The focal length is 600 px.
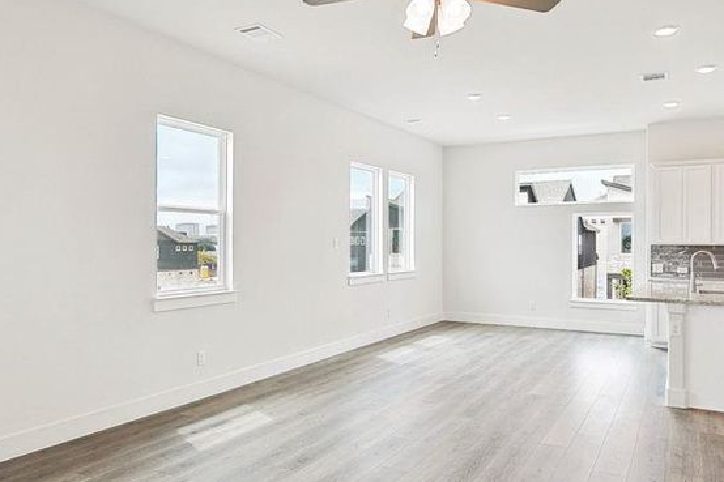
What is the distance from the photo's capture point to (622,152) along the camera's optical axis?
8.26 m

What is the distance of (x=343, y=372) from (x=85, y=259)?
279 cm

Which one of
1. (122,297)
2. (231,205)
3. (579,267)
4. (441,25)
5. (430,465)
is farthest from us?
(579,267)

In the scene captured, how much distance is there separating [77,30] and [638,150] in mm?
7098

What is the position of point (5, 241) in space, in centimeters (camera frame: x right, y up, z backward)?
(-213, 0, -356)

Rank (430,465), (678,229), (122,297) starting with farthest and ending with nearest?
(678,229), (122,297), (430,465)

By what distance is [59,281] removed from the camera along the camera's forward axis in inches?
152

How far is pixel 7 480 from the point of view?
331cm

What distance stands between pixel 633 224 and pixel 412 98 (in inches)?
152

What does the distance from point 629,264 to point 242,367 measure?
5.67 metres

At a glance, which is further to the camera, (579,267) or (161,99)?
(579,267)

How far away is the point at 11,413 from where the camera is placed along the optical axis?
3591 millimetres

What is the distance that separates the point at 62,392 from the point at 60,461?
1.56 feet

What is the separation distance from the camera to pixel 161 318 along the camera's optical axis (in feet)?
15.1

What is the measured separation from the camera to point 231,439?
13.1 ft

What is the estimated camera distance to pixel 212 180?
17.1 ft

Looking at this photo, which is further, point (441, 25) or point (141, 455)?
point (141, 455)

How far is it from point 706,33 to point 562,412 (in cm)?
303

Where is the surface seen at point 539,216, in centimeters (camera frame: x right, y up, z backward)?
(264, 37, -886)

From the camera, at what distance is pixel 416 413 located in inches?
182

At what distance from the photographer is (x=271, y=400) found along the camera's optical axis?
4923 mm

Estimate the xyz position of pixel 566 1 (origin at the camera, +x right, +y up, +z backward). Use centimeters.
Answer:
(132, 154, -381)

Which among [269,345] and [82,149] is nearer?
[82,149]
